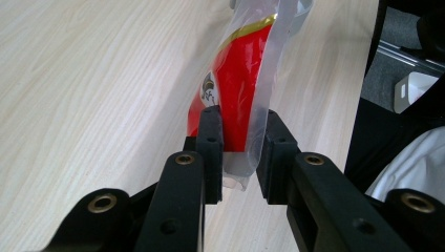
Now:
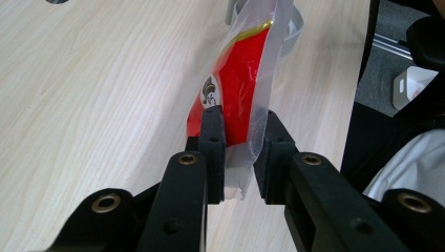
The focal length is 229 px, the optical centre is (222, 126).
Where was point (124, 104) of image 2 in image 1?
[120, 84]
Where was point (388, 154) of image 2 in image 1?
[394, 151]
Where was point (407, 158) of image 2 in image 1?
[416, 153]
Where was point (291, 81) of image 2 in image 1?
[296, 69]
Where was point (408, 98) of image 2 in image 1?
[409, 102]
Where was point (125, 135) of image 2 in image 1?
[120, 117]
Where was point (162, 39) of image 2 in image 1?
[163, 21]
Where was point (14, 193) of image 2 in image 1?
out of view
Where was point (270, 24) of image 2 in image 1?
moved
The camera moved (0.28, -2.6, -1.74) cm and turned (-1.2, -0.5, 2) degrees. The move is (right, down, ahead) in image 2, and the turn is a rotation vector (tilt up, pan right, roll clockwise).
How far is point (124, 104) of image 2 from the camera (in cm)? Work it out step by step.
Match in image 1: (120, 84)
Lens distortion: small
With the camera's turn undone = (120, 84) rotated by (1.2, 0.5, -2) degrees = (121, 83)
Parallax in y = 83 - 104 = -21 px
Pixels from centre = 83 - 126 = -43 px
Depth = (focal length · move down - pixels from centre · move ahead) / parallax = (229 · (-2.6) - (-43) · (-1.74)) / (-21) = (-595.4 - 74.82) / (-21) = -670.22 / (-21) = 31.9 cm
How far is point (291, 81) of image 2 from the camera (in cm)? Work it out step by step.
Match in image 1: (296, 69)
Lens distortion: small
With the camera's turn undone = (296, 69) rotated by (1.2, 0.5, -2) degrees = (296, 61)
Parallax in y = 61 - 81 = -20 px
Pixels from centre = 61 - 126 = -65 px
Depth = (focal length · move down - pixels from centre · move ahead) / parallax = (229 · (-2.6) - (-65) · (-1.74)) / (-20) = (-595.4 - 113.1) / (-20) = -708.5 / (-20) = 35.4 cm
